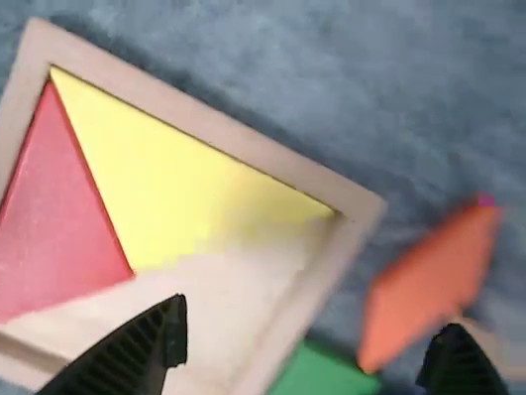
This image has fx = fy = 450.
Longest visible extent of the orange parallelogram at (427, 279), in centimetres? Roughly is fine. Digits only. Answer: 6
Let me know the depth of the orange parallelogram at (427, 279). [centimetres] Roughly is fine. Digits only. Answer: 15
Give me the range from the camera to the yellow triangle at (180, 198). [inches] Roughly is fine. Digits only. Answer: 6
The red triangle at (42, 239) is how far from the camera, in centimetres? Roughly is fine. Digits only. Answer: 15
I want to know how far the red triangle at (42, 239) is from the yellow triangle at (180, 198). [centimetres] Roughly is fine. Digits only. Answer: 5
